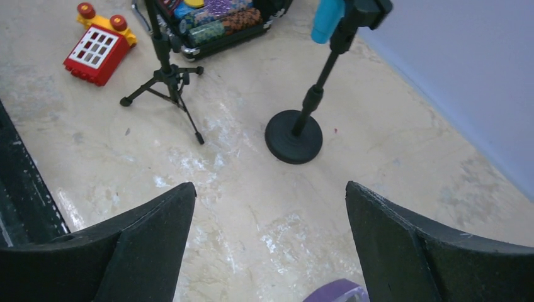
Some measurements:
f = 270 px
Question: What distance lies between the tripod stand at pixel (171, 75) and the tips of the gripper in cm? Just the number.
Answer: 34.6

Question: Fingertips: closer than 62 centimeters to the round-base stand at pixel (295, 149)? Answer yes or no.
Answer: Yes.

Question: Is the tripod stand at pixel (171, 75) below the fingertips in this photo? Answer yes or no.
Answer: No.

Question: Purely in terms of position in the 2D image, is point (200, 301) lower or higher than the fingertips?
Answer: Lower.

